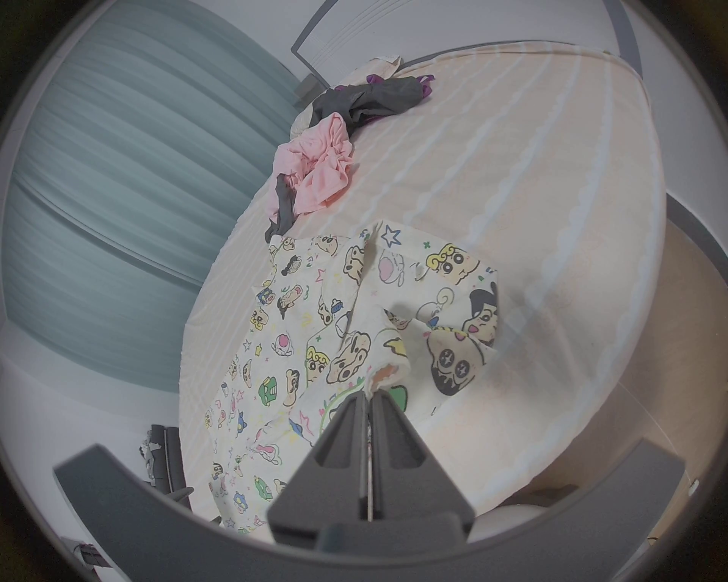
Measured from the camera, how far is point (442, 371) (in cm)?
11.9

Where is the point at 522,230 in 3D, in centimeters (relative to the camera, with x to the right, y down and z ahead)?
(14.4, -5.5, 14.3)

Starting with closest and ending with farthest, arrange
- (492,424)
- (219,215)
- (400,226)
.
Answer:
1. (492,424)
2. (400,226)
3. (219,215)

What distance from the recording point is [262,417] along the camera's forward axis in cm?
25.1

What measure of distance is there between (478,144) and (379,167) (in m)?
0.17

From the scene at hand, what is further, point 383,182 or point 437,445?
point 383,182

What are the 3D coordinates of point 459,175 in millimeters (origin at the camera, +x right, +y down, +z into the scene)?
(118, -141, 205)

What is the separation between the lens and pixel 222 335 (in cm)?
48.0

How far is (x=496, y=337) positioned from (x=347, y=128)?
0.56m

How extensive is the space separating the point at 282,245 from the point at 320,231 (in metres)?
0.10

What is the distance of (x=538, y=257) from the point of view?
5.05 inches

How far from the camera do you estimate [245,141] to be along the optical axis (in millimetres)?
1035

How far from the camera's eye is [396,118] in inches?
13.98

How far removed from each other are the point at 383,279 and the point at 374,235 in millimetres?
54

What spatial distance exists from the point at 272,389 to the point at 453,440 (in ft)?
0.84

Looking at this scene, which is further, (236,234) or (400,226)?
(236,234)

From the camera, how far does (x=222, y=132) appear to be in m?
0.91

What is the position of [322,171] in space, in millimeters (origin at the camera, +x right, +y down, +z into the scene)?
(-82, -241, 357)

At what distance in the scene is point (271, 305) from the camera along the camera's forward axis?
13.16 inches

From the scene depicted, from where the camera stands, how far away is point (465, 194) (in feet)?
0.63

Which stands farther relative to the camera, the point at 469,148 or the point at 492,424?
the point at 469,148

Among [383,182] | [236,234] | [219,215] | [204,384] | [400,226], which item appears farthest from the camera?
[219,215]
